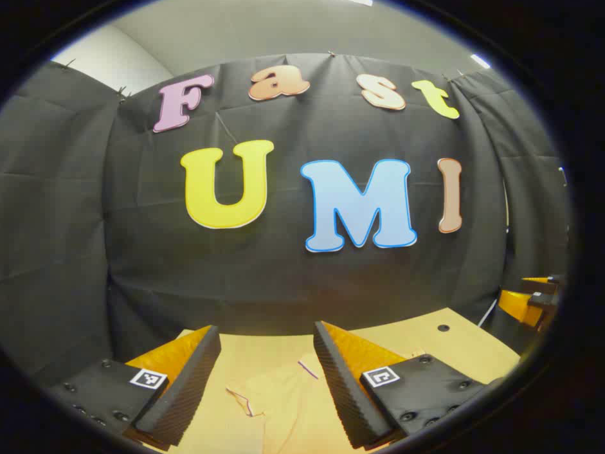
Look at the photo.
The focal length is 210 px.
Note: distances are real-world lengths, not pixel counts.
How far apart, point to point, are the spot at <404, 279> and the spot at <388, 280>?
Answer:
7.5 centimeters
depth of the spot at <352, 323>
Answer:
71.4 centimeters
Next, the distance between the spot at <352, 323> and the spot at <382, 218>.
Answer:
46.2 centimeters
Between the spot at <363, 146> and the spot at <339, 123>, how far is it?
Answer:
15.4 centimeters
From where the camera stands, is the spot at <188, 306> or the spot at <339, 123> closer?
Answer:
the spot at <188, 306>
